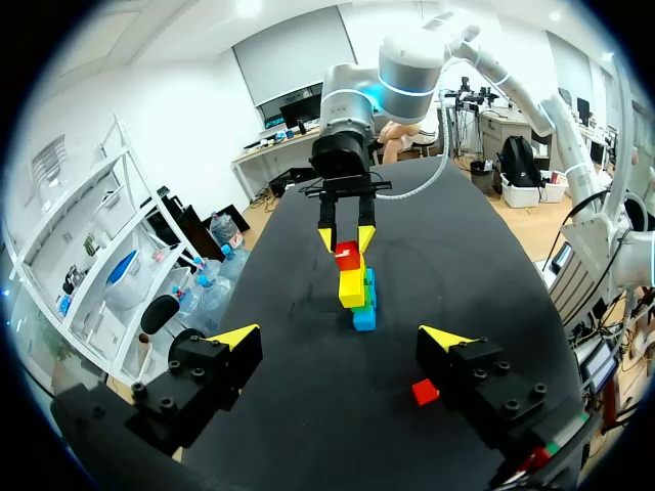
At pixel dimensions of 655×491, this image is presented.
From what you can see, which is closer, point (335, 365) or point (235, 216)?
point (335, 365)

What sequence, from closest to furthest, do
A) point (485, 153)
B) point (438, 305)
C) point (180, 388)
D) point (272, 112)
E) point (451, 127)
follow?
point (180, 388) → point (438, 305) → point (485, 153) → point (451, 127) → point (272, 112)

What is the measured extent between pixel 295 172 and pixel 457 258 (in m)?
2.998

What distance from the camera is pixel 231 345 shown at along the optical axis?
0.076 meters

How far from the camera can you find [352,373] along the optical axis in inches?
11.09

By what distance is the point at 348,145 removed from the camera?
0.253 m

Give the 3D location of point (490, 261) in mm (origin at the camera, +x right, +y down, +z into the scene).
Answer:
(300, 22, 345)

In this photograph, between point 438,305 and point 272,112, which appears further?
point 272,112

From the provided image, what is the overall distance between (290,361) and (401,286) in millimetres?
236

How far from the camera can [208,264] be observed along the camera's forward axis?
4.460ft

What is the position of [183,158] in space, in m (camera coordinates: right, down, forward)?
(-1.683, -1.009, 1.759)

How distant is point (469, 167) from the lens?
2.142m

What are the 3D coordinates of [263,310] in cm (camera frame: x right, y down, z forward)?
(-15.6, 12.7, 42.4)

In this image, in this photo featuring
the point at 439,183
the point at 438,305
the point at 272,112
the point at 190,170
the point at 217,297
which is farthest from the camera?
the point at 272,112

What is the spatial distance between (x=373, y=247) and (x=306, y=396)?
13.07 inches

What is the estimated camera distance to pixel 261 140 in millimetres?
2579

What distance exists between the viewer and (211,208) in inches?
88.13

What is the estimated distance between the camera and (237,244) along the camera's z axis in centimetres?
210.6

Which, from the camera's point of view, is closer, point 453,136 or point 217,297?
point 217,297

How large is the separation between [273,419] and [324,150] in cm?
39.7

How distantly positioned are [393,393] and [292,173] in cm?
316.5

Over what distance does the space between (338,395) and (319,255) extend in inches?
12.56

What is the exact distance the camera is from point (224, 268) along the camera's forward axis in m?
1.307
